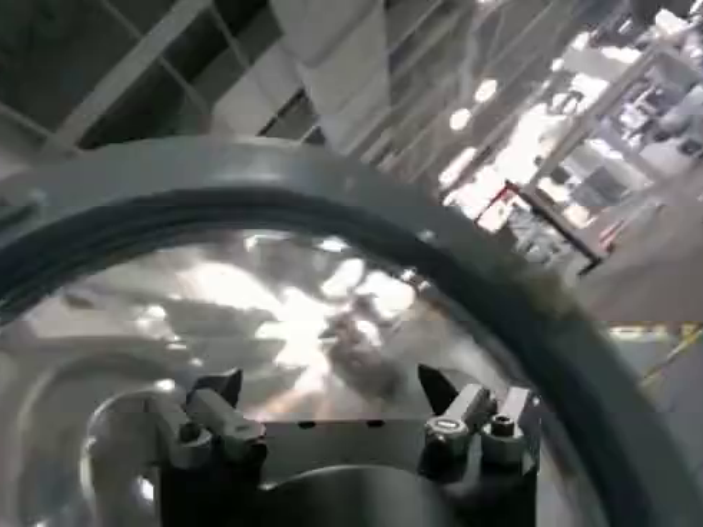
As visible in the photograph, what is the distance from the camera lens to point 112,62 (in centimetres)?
359.1

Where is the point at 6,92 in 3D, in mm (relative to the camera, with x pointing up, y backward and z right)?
(1204, -3126, -2423)

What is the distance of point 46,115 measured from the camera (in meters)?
3.466

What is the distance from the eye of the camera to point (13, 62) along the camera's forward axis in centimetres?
304.6

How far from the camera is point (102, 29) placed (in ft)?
11.004

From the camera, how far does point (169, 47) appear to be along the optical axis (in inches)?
159.00

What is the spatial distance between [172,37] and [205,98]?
108.7 cm

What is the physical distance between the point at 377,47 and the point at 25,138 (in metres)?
3.650

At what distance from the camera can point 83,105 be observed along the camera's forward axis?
365.4cm

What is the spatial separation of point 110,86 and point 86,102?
234 mm

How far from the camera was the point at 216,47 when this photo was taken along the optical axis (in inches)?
176.12

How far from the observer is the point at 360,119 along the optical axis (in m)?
6.624

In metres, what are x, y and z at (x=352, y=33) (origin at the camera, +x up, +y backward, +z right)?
(2.302, -4.770, 0.007)

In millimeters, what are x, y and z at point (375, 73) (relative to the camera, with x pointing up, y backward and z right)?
(2284, -5757, 284)

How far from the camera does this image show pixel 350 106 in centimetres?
612.2

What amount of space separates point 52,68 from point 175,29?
39.17 inches
